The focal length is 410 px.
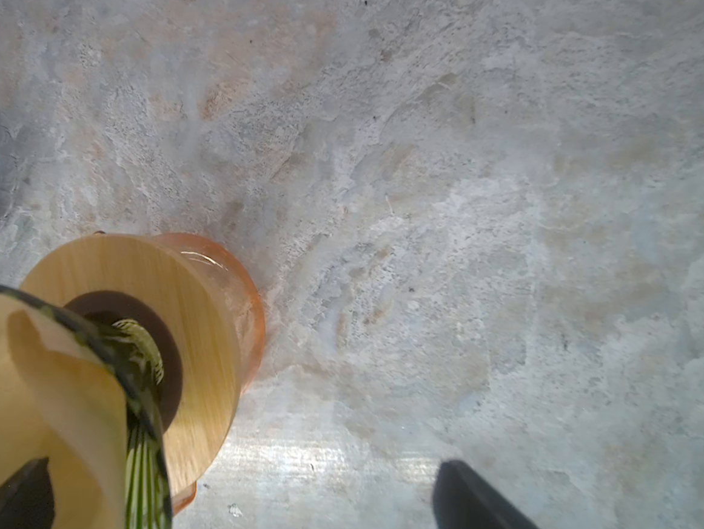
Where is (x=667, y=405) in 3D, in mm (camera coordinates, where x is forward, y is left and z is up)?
(255, -150, -65)

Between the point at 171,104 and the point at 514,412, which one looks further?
the point at 514,412

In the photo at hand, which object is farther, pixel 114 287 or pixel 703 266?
pixel 703 266

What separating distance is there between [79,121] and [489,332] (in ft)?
0.896

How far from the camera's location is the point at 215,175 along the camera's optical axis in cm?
23.4

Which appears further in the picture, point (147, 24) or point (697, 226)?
point (697, 226)

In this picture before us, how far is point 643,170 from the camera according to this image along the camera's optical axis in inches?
9.65

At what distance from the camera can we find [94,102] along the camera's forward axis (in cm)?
22.6

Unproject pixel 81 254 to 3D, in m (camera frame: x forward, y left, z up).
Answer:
(0.136, 0.103, 0.003)

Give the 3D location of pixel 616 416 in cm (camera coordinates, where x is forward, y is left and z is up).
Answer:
(25.5, -12.9, -7.3)

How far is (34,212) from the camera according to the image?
230mm

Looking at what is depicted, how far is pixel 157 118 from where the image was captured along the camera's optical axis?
22.9 centimetres

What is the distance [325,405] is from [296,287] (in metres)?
0.068

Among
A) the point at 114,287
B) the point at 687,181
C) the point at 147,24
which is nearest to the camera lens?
the point at 114,287

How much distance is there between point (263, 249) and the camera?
23.9 centimetres

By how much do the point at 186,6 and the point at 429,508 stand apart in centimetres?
31.0

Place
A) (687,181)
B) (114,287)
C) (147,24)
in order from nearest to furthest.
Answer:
(114,287) → (147,24) → (687,181)

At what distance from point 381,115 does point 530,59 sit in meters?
0.076

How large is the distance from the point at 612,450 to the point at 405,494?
106 mm

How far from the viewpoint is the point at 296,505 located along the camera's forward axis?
0.828 feet

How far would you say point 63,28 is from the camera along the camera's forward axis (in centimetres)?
22.1

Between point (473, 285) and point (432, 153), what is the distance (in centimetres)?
7.1

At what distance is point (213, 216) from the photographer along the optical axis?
235 millimetres
